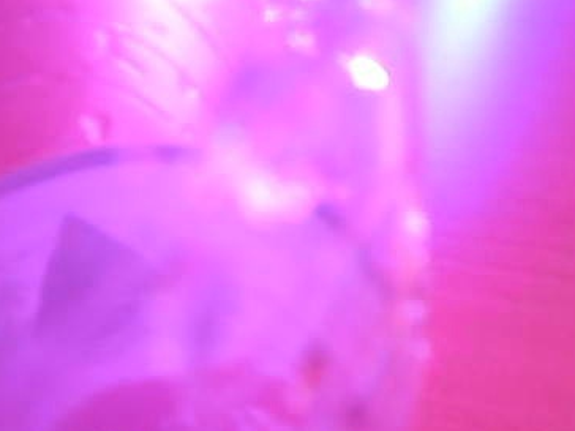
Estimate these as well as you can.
Operator: Camera distance of point (539, 213)?
A) 17.4 centimeters
B) 31.1 centimeters
Robot: B)
Operator: Point (558, 376) to point (550, 114), how far?
A) 27.6 centimeters
B) 16.6 centimeters
Robot: B)
Operator: what is distance of point (490, 384) to the camera
A) 42.0 centimeters
B) 24.2 centimeters
C) 14.0 centimeters
D) 8.1 centimeters
Robot: B)
Operator: How far is it from point (511, 283) over to point (490, 114)?
A) 7.3 centimeters
B) 11.5 centimeters
Robot: B)
Operator: I'd like to know the distance between point (539, 213) and point (490, 384).
A) 9.7 centimeters
B) 14.8 centimeters
Robot: A)
